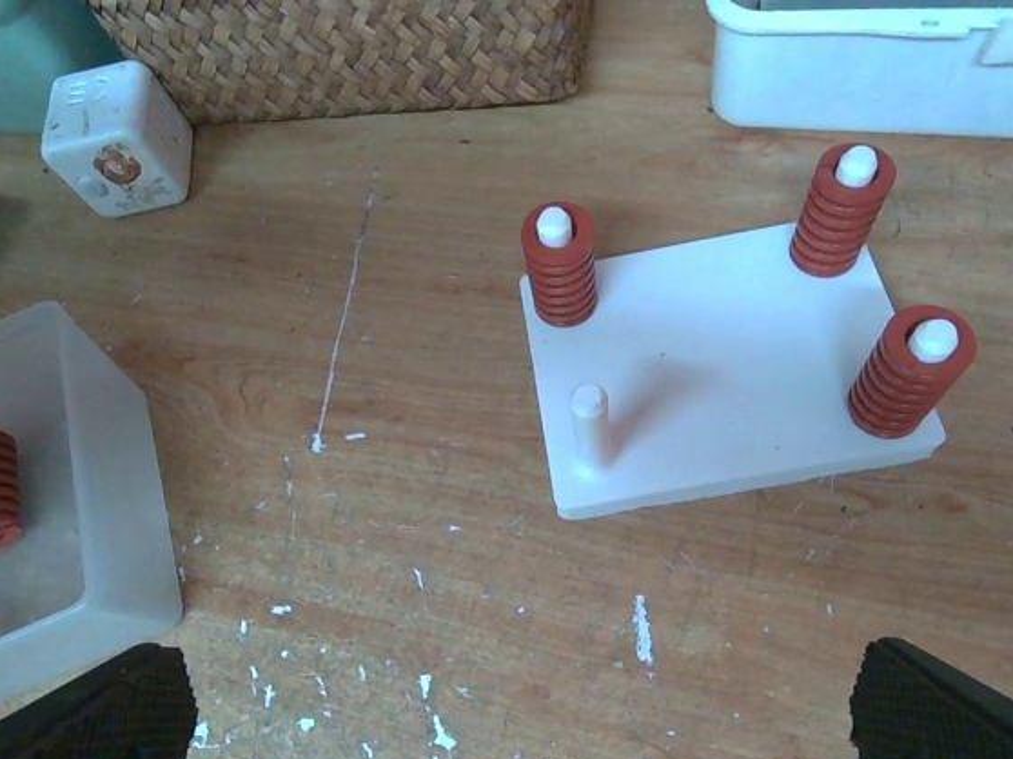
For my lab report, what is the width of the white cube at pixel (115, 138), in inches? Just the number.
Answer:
3.3
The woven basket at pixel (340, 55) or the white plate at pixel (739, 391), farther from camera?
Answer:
woven basket
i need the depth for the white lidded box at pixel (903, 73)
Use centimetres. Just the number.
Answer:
32.1
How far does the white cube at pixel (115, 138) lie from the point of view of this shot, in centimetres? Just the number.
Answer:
36.7
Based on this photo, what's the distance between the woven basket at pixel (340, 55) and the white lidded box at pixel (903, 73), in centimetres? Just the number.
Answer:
27.9
